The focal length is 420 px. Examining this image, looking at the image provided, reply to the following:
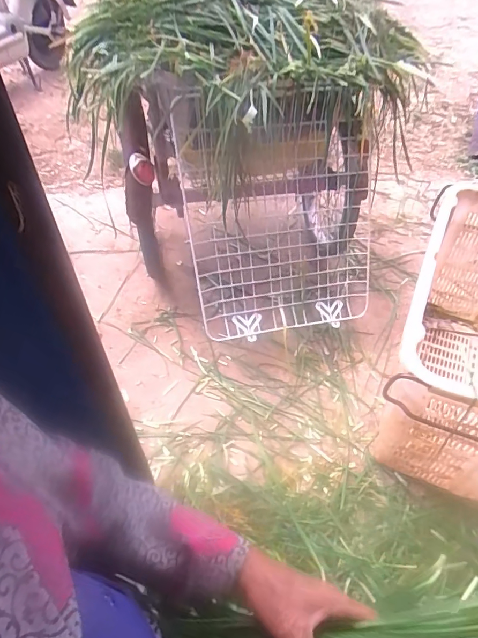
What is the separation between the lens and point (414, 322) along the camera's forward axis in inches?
29.26

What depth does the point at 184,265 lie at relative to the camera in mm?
1484

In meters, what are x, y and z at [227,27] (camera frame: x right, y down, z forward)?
(-0.017, -0.557, 0.940)

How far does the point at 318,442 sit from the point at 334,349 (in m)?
0.325

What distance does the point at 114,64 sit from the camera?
3.001 ft

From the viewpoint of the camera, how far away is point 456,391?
2.065ft

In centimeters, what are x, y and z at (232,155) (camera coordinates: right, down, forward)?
(-1.0, -33.9, 98.2)

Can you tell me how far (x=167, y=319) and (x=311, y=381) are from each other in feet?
1.536

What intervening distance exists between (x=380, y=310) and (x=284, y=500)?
2.421ft

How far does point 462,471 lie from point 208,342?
72.6 cm

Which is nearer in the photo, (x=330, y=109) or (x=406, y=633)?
(x=406, y=633)

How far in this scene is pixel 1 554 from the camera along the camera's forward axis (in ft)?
0.676

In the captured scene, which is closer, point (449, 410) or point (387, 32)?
point (449, 410)

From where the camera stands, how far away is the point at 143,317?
4.237 ft

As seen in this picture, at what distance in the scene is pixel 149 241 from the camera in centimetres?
109.1

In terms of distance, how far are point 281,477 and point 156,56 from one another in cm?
85.2

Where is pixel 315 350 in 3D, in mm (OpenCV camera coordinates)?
(224, 100, 1192)

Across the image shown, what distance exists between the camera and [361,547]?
2.502ft

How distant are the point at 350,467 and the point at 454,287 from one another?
71.1 cm

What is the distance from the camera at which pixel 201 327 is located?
49.54 inches

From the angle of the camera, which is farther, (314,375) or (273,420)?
(314,375)

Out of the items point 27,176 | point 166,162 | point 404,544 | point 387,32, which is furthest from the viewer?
point 166,162

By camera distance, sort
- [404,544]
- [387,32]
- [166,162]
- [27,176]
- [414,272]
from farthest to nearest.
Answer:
[414,272] > [166,162] > [387,32] > [404,544] > [27,176]
